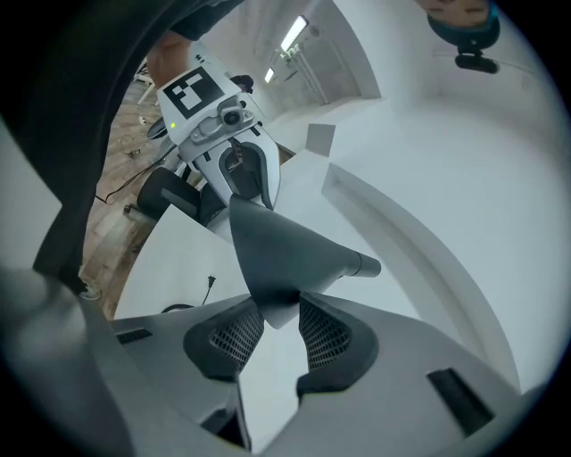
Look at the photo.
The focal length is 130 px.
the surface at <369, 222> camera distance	24 inches
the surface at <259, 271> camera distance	4 inches
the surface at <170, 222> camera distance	17 inches
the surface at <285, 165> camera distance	42 inches
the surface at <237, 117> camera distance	5 inches
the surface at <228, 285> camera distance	20 inches
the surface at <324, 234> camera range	28 inches
